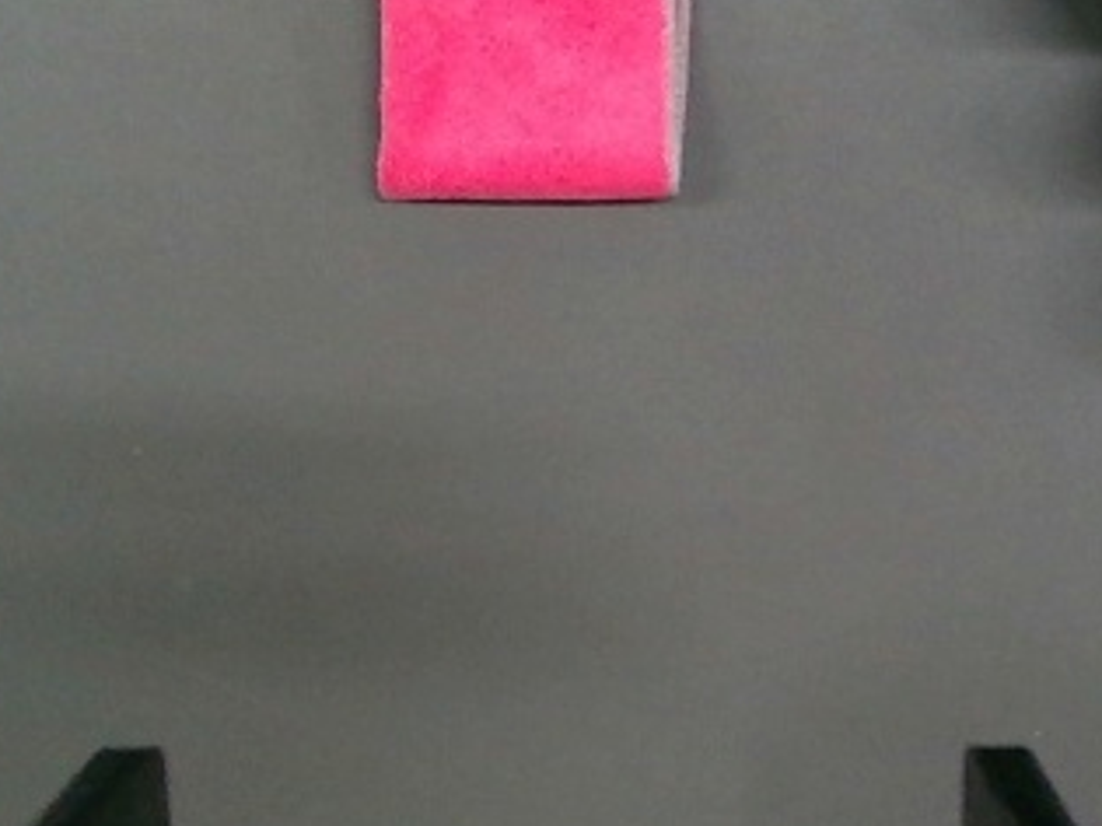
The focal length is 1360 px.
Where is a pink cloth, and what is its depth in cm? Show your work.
Position in the image: (530, 12)
Edge pixels: (383, 47), (683, 47)
Size in pixels = 683 − 383 = 300 px
True size ≈ 11.8 cm
Distance from the camera = focal length × true size / size in pixels = 1360 × 11.8 / 300 = 53.5 cm
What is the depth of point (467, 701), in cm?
60.0
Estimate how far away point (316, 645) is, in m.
0.596
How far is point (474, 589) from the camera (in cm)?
59.1
